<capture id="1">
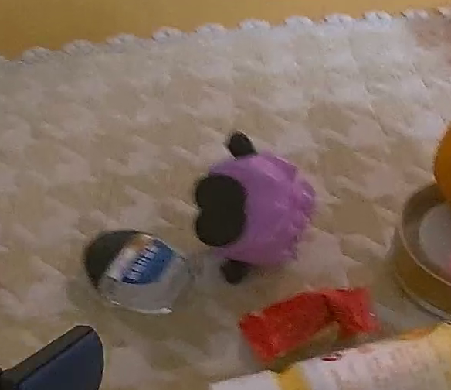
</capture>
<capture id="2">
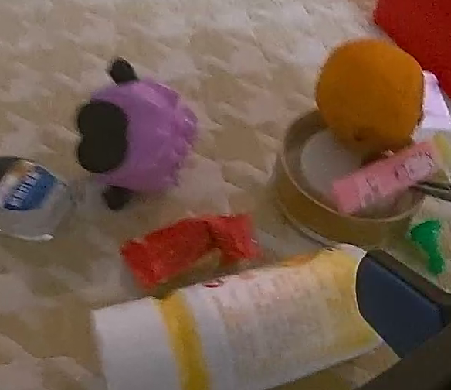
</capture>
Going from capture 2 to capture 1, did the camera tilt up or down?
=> up
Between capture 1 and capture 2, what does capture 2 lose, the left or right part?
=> left
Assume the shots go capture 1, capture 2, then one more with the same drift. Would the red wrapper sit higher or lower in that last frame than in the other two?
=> higher
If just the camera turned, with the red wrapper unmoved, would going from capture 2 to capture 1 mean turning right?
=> no
